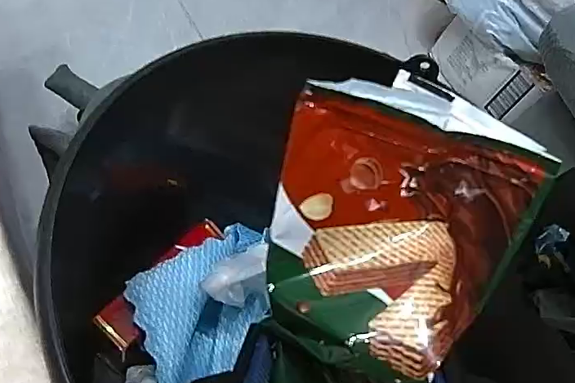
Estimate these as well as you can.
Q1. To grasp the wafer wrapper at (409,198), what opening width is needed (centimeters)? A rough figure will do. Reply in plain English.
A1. The physical width of the wafer wrapper at (409,198) comes out to 5 centimeters.

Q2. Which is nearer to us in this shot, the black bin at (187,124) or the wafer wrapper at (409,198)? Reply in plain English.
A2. Between the black bin at (187,124) and the wafer wrapper at (409,198), the one that comes first in depth is the wafer wrapper.

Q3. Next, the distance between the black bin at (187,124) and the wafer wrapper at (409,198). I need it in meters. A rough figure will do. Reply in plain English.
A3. The estimated distance from the wafer wrapper at (409,198) to the black bin at (187,124) is 0.12 meters.

